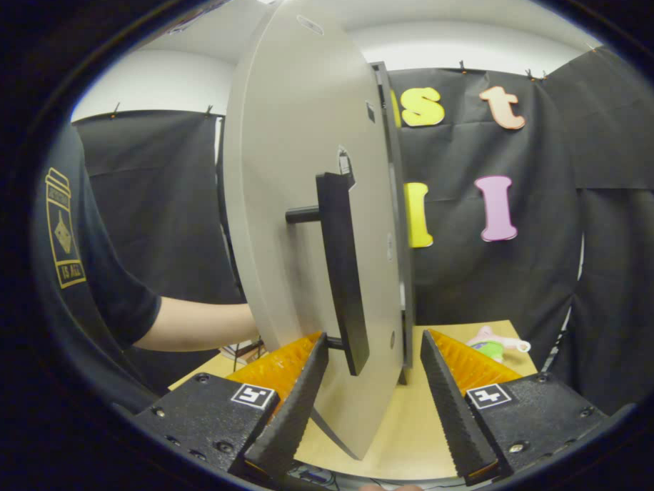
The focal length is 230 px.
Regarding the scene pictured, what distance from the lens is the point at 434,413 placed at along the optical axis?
1.137ft

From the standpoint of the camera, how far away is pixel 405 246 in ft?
1.285

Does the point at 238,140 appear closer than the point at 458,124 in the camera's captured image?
Yes

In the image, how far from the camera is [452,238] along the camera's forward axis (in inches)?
32.88

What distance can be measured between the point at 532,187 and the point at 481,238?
0.366 m

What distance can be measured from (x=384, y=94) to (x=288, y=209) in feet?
1.297

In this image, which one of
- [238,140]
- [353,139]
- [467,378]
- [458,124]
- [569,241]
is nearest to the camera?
[467,378]

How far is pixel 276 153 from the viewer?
0.448 feet

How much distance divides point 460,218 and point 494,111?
2.196ft

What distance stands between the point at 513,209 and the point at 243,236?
1002mm

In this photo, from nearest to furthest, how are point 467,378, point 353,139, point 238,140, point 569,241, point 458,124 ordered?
point 467,378
point 238,140
point 353,139
point 569,241
point 458,124

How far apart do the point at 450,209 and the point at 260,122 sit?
90.8 centimetres

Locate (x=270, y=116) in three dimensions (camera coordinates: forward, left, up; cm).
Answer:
(12.8, 4.2, 9.5)

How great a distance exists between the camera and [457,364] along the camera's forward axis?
0.293ft

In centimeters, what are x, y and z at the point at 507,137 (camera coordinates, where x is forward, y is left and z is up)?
(68.7, -77.8, 57.3)

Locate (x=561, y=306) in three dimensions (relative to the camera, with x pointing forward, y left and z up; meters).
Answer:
(0.577, -1.017, -0.319)

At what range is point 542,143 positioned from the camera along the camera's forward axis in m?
0.590

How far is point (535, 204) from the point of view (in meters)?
0.646

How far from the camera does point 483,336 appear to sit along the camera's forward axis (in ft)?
1.601

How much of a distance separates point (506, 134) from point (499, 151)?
12.6 centimetres

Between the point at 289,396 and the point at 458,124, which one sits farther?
the point at 458,124

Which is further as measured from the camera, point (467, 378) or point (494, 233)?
point (494, 233)

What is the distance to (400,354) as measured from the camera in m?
0.415
